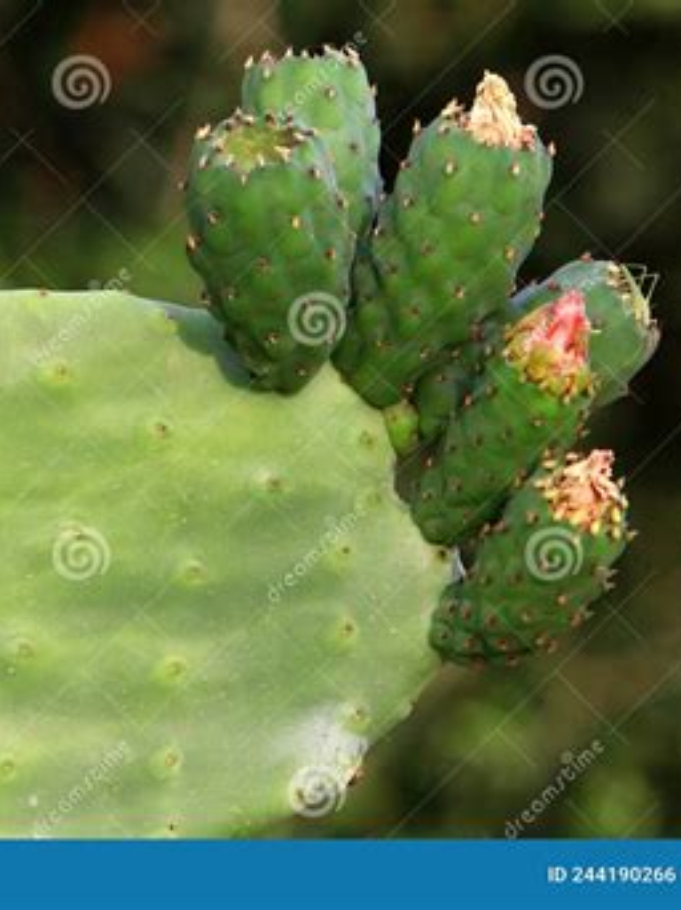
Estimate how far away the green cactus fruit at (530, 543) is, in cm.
91.0
